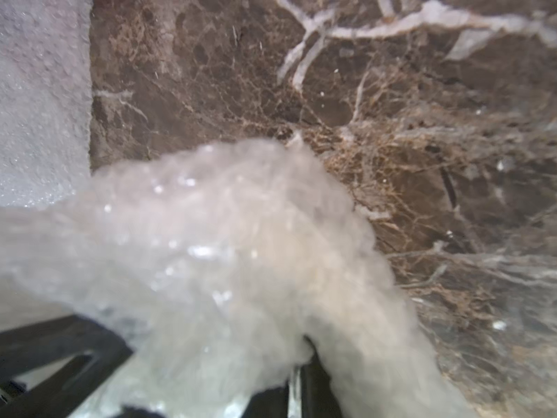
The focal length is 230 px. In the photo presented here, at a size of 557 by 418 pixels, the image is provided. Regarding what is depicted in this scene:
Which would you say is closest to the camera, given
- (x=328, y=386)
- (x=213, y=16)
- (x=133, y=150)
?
(x=328, y=386)

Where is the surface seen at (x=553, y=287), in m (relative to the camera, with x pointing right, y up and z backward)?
(0.106, -0.028, -0.083)

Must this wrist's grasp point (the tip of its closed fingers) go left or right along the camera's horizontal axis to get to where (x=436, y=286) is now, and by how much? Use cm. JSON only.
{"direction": "right", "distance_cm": 6.4}

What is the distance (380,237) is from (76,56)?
213 mm

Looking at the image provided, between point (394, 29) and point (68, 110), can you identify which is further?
point (68, 110)

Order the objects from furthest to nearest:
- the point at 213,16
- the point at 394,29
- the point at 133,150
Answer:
the point at 133,150, the point at 213,16, the point at 394,29

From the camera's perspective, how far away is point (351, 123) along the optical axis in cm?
10.2

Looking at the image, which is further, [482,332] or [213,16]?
[213,16]

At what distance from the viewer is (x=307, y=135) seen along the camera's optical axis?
0.366 ft

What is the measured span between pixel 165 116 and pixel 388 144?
127 millimetres

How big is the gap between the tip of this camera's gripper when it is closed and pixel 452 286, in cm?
7.2

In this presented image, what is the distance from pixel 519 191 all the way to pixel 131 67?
0.206m

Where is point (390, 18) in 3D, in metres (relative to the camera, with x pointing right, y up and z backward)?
(0.044, 0.070, -0.088)

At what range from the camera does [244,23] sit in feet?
0.372

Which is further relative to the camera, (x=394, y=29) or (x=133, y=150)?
(x=133, y=150)

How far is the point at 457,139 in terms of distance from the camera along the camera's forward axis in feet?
0.284

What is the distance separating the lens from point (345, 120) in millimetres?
103

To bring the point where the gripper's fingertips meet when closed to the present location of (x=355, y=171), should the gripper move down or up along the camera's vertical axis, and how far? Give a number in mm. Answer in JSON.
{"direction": "up", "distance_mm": 66}

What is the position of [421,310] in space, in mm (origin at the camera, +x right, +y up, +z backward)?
(67, -44, -105)

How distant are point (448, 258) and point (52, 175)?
10.90 inches

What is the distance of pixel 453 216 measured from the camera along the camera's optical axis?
0.092 meters

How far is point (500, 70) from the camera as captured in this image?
7.8 centimetres

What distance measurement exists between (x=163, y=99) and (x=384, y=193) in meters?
0.134

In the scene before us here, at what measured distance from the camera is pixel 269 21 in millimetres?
108

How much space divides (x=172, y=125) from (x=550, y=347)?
207mm

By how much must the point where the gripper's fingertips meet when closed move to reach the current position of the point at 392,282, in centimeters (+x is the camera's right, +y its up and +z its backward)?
(4.6, 1.8, -1.1)

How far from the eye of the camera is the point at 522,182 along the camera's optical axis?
0.081 metres
